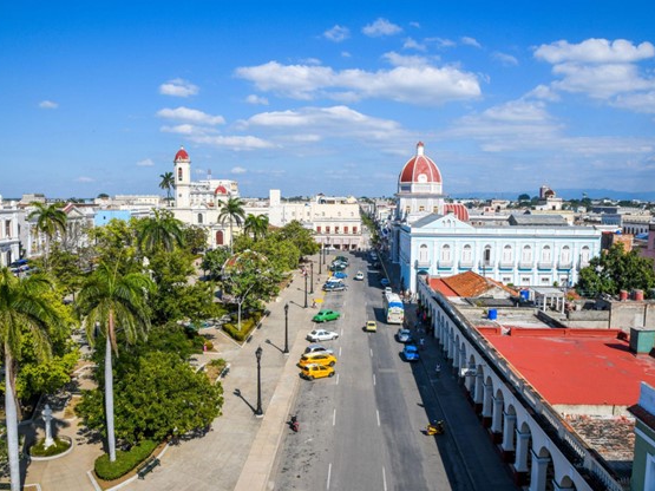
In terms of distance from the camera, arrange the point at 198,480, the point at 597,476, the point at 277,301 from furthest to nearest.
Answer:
the point at 277,301, the point at 198,480, the point at 597,476

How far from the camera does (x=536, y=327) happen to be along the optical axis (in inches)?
1259

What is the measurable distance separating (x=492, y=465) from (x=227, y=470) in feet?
39.4

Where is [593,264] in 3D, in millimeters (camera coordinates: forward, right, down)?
(53730, 27194, 2007)

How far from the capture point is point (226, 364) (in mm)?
37903

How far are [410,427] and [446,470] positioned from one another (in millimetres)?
4525

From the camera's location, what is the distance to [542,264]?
66.7 metres

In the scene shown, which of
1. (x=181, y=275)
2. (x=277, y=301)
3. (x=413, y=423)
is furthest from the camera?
(x=277, y=301)

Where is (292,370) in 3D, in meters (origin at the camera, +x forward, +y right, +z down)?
(37.59, -2.52, 8.87)

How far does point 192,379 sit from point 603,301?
25232 millimetres

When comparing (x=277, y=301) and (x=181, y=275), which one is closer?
(x=181, y=275)

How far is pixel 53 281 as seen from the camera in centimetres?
3287

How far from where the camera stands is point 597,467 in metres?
14.9

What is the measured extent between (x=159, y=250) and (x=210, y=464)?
25924 millimetres

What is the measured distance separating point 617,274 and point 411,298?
75.9 feet

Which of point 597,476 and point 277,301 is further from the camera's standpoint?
point 277,301

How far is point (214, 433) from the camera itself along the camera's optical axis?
27228 millimetres

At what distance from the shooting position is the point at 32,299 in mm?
19982

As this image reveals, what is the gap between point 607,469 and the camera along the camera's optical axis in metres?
14.2

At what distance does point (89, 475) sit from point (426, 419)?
1699 cm

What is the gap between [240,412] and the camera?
30.0 m

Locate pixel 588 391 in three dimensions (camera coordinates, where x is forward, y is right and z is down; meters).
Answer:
(20.90, 10.39, 5.81)
